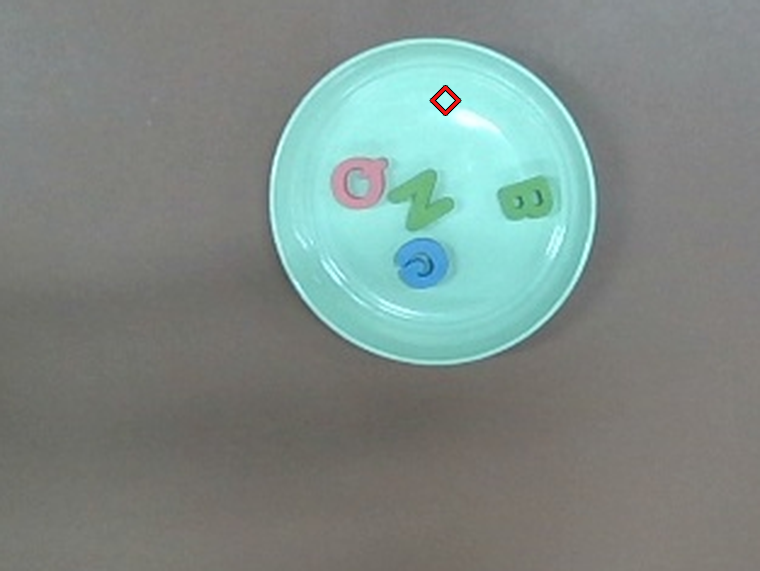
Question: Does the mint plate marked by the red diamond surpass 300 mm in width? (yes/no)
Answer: No

